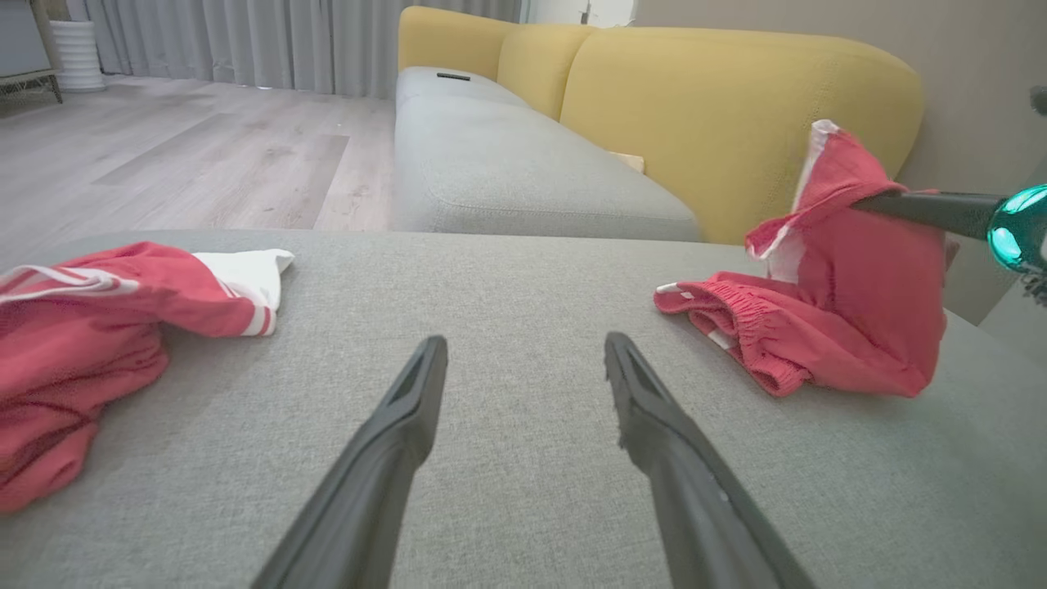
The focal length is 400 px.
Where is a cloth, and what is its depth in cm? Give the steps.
Pixel: (834, 324)
Edges: (759, 225), (926, 384)
Apparent span = √((926 − 759)² + (384 − 225)²) = 231 px
True span ≈ 16.2 cm
Depth = focal length × true span / apparent span = 400 × 16.2 / 231 = 28.1 cm
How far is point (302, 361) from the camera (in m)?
0.238
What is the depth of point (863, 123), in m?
0.652
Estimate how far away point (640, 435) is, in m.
0.081
